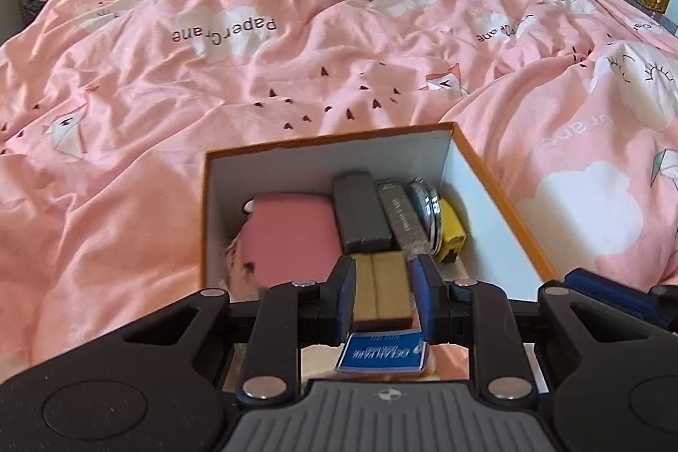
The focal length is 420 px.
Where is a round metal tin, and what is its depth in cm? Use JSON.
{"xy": [426, 201], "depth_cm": 34.8}
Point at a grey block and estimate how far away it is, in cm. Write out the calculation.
Location: (361, 209)
Edge pixels: (335, 219), (383, 208)
Size in the image = sqrt((383 - 335)^2 + (219 - 208)^2) = 49 px
Physical size: about 3.9 cm
Depth = focal length * physical size / size in the image = 420 * 3.9 / 49 = 33.4 cm
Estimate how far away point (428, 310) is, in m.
0.104
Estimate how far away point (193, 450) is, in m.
0.043
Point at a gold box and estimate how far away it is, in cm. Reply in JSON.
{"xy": [380, 287], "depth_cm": 29.2}
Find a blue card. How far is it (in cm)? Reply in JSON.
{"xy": [383, 352], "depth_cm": 25.8}
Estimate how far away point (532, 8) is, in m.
0.814
